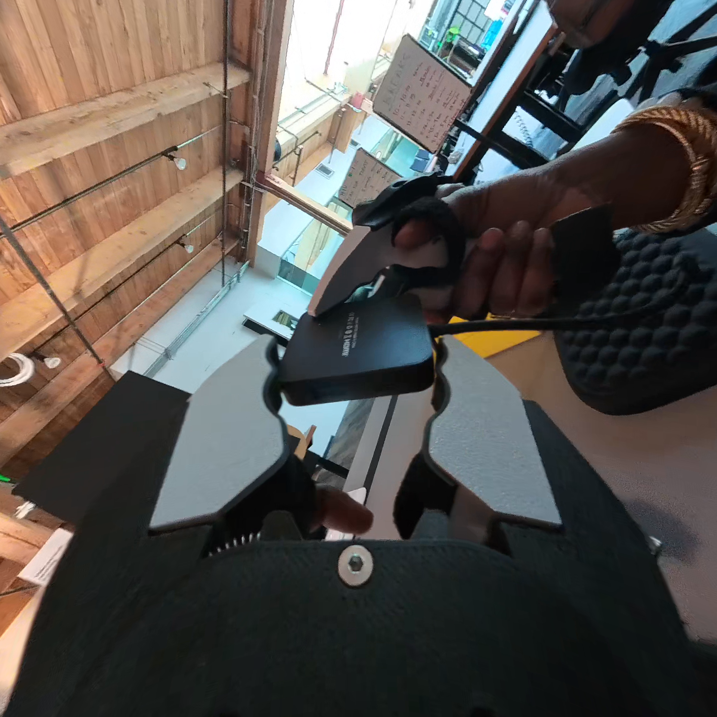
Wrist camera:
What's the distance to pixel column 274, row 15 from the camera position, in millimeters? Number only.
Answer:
3167
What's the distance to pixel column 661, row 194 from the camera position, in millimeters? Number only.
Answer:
169
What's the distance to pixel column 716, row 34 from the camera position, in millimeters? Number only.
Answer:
1385
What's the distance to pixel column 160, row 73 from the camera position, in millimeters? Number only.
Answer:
2833
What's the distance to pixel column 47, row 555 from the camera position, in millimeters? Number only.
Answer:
1969
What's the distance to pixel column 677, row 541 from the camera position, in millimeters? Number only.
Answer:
163
